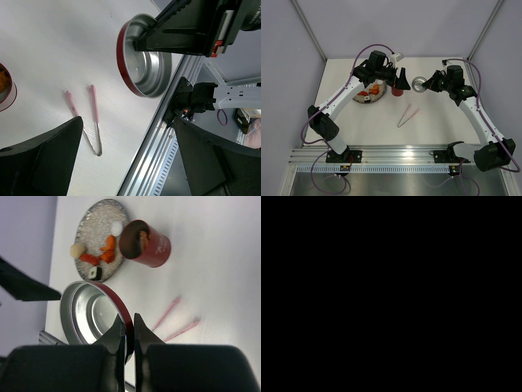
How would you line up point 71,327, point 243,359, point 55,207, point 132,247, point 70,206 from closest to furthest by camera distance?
point 243,359
point 71,327
point 132,247
point 70,206
point 55,207

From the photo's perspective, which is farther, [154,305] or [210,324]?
[154,305]

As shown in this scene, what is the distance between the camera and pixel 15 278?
7.55 inches

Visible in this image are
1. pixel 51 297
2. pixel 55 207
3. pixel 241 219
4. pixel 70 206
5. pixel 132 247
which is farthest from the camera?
pixel 55 207

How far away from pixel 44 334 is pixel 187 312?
721 millimetres

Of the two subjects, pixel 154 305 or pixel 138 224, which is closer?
pixel 138 224

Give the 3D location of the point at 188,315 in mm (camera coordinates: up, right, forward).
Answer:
(-43, 128, 359)

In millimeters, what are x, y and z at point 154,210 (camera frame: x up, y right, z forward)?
(228, 59, 422)

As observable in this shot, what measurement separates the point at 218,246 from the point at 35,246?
0.759 m

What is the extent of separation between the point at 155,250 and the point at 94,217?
0.330 meters

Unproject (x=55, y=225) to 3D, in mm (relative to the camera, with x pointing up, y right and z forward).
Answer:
(332, -364, 748)

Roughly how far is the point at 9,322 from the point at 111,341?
0.831 m

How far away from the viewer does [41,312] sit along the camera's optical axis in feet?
2.648

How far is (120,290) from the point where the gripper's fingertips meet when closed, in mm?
341

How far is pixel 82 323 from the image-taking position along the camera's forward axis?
0.172 meters

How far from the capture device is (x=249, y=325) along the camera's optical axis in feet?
0.958

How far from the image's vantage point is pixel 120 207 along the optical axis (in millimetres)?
469

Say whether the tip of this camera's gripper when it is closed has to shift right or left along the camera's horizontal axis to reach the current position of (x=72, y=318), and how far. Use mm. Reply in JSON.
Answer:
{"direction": "left", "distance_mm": 62}

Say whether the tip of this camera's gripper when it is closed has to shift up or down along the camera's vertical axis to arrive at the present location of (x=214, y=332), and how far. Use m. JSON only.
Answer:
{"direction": "down", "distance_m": 0.055}

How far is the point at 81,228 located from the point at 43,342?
0.576 m

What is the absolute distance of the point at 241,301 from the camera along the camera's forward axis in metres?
0.299

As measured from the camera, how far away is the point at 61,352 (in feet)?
0.107

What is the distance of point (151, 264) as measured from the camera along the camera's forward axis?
386mm

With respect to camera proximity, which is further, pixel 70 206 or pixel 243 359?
pixel 70 206

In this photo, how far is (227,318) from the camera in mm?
314

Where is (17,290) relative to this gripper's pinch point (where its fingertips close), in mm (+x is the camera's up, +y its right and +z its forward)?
(27, -149, 58)

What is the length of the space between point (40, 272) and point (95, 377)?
869 mm
